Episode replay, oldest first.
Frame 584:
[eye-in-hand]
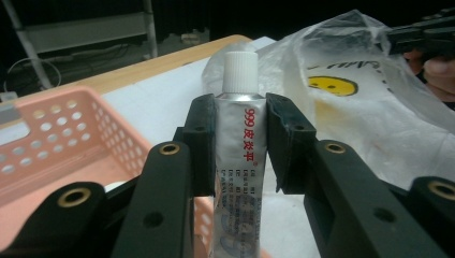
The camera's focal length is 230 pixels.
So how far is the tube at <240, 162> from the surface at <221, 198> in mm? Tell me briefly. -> Roughly 18mm in a straight line.
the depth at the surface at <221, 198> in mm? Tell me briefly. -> Estimated at 98mm.
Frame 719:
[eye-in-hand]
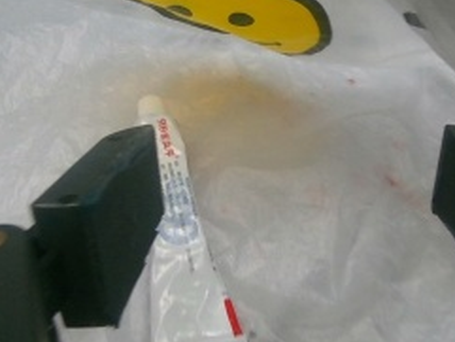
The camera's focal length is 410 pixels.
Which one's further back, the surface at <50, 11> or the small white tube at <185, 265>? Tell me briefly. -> That would be the surface at <50, 11>.
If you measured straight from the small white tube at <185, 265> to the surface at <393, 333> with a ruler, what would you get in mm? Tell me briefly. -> That's roughly 88mm.
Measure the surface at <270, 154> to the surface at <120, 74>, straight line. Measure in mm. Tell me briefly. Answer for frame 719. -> That's roughly 100mm.
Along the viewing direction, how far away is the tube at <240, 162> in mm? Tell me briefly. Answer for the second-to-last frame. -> 96mm, roughly.
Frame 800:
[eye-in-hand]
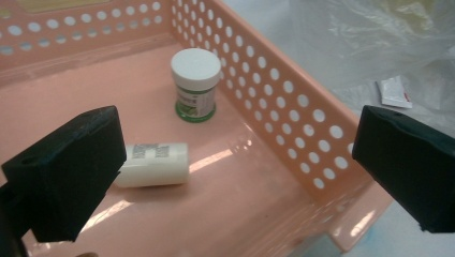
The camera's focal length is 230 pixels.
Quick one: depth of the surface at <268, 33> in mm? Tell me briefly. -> 325mm from the camera.
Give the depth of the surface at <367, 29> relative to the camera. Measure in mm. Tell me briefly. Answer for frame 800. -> Depth: 354mm.
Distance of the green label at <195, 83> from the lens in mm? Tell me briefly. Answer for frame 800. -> Maybe 179mm.
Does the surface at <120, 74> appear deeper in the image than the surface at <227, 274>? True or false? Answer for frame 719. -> true
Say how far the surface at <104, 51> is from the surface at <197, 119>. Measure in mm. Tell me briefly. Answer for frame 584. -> That's roughly 2096mm.
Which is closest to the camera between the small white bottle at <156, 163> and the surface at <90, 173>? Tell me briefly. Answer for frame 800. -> I'd say the surface at <90, 173>.
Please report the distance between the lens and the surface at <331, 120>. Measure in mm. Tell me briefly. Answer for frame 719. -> The camera is 229mm from the surface at <331, 120>.
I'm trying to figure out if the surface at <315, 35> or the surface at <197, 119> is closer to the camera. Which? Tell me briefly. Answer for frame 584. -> It looks like the surface at <197, 119> is nearer.
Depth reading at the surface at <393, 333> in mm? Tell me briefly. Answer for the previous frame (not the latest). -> Somewhere near 156mm.
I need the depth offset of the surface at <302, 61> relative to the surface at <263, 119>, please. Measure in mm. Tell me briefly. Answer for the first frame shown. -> The surface at <302, 61> sits 118mm further back.
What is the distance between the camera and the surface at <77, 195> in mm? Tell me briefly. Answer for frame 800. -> It's about 60mm away.
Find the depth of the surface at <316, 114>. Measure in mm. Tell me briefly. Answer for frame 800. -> The camera is 153mm from the surface at <316, 114>.
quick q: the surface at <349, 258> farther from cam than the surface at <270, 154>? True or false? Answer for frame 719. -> false
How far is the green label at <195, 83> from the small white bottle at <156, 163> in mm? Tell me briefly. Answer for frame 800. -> 67mm
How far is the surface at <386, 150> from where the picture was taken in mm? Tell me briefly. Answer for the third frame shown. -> I'd say 70mm.
